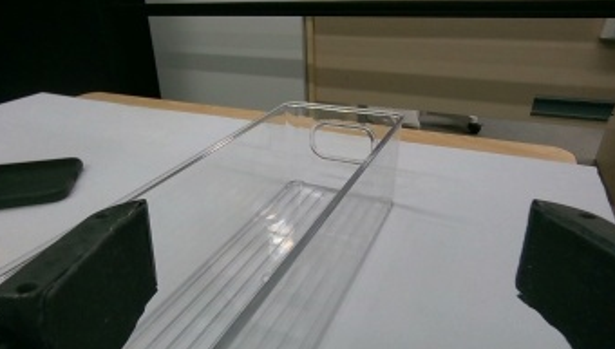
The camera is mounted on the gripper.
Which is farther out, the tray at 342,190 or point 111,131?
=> point 111,131
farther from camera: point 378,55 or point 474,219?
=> point 378,55
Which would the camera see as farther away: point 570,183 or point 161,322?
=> point 570,183
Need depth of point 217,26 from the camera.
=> about 1645 millimetres
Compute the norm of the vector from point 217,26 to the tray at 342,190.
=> about 1631 millimetres
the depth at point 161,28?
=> about 1771 millimetres
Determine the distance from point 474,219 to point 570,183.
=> about 112 millimetres
